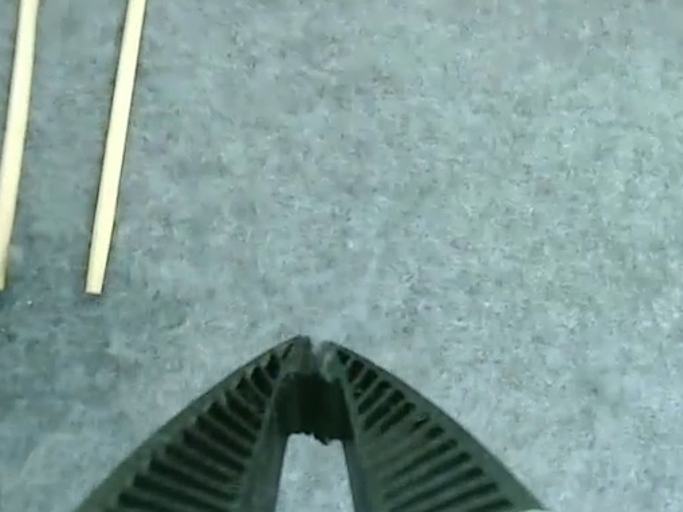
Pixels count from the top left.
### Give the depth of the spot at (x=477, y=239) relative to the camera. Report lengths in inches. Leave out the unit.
9.0

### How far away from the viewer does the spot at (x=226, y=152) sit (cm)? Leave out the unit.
21.3

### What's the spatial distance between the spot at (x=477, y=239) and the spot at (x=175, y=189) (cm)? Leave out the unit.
11.1

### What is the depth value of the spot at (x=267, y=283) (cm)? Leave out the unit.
20.6

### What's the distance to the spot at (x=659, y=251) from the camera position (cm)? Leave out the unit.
24.8

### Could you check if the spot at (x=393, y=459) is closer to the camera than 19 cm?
Yep

